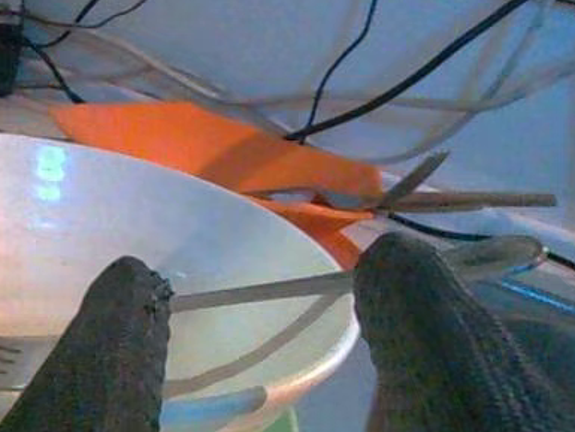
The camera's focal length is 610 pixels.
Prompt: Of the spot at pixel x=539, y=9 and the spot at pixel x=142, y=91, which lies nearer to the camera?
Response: The spot at pixel x=539, y=9

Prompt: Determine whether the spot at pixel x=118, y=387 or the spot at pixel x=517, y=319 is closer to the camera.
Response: The spot at pixel x=118, y=387

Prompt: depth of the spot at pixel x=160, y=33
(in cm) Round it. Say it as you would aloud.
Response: Fifty-five centimetres

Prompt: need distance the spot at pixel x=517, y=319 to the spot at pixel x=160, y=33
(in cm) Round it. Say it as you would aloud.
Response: Thirty-eight centimetres

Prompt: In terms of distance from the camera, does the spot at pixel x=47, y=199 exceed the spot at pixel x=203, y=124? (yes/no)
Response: No

